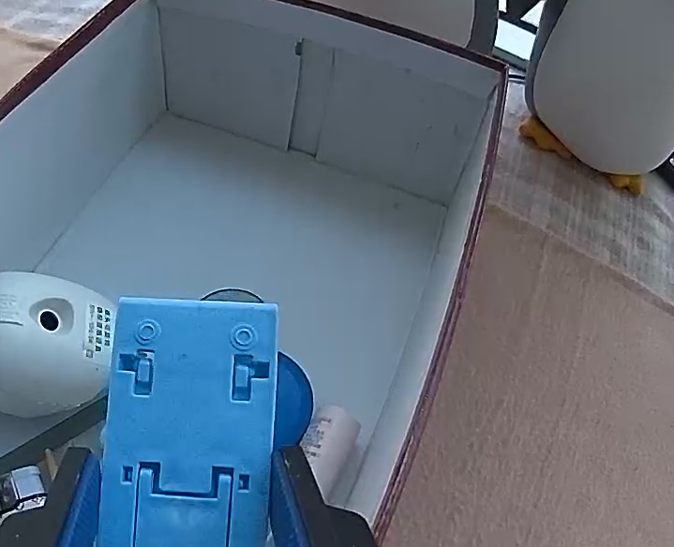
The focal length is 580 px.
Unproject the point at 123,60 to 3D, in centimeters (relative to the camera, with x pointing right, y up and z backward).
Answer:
(-10.5, 11.3, -27.1)

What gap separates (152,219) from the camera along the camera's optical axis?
295 mm

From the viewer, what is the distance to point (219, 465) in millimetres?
107

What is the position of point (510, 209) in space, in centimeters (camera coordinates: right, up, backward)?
(11.1, 4.1, -35.5)

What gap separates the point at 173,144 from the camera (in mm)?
330

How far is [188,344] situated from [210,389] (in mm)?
10

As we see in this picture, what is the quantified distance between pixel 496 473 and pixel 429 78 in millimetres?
188

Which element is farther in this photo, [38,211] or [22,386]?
[38,211]

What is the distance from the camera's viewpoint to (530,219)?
0.352 meters

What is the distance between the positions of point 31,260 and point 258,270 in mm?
115

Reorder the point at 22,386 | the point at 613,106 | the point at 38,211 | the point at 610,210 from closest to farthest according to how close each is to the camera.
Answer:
1. the point at 22,386
2. the point at 38,211
3. the point at 613,106
4. the point at 610,210

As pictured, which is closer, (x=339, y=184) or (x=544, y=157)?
(x=339, y=184)

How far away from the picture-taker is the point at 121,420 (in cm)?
10.6

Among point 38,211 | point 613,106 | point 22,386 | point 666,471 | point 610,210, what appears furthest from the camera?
point 610,210

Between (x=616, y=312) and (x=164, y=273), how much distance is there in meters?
0.262

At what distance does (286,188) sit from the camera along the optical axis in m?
0.324

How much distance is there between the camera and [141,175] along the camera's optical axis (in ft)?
1.021

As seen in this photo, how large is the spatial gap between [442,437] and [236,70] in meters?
0.220

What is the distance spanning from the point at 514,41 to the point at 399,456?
0.419m

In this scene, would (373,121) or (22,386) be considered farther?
(373,121)

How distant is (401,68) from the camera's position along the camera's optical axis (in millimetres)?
276

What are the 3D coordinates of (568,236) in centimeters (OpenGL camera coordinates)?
(15.1, 2.5, -35.2)

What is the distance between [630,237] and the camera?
0.366m
